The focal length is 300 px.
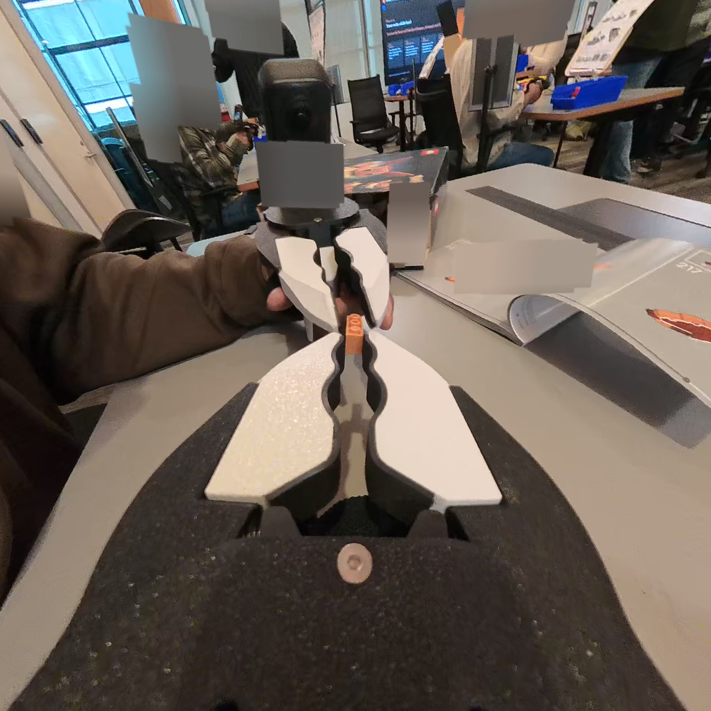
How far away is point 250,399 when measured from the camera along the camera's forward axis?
0.089m

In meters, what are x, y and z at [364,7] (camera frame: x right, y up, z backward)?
(0.144, 5.516, -4.724)

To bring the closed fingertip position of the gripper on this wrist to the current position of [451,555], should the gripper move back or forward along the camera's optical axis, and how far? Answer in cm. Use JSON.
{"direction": "back", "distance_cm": 9.3}

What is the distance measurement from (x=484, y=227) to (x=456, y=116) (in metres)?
1.841

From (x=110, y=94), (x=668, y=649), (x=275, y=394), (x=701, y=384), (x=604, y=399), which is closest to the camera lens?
(x=275, y=394)

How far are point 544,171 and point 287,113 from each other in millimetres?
633

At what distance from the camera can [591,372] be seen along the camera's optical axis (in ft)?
0.757

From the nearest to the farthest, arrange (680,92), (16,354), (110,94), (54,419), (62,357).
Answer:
1. (16,354)
2. (54,419)
3. (62,357)
4. (680,92)
5. (110,94)

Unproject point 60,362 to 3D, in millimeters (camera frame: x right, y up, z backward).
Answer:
(-292, -7, -295)

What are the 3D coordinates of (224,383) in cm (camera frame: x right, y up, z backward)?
(-12.6, -2.6, -28.6)

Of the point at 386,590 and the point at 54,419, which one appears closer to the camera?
the point at 386,590

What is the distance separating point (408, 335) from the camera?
0.296 m

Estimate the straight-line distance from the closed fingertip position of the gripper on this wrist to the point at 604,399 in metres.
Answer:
0.194

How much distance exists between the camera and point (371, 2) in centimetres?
471.5

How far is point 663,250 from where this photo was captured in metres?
0.229

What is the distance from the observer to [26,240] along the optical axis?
276 mm

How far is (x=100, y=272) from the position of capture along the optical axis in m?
0.300

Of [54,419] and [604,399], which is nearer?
[604,399]

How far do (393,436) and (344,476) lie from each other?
137 mm

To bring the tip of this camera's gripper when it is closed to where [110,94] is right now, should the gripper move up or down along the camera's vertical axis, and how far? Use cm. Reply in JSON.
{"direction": "up", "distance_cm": 368.6}

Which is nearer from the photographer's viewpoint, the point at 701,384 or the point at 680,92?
the point at 701,384

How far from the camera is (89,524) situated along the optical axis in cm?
20.2

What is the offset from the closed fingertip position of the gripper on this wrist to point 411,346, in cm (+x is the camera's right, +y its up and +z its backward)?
(5.4, 0.0, -14.0)

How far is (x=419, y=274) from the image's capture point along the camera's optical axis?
14.81 inches

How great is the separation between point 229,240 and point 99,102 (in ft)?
20.624

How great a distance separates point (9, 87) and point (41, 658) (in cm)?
391.5

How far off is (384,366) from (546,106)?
2.709m
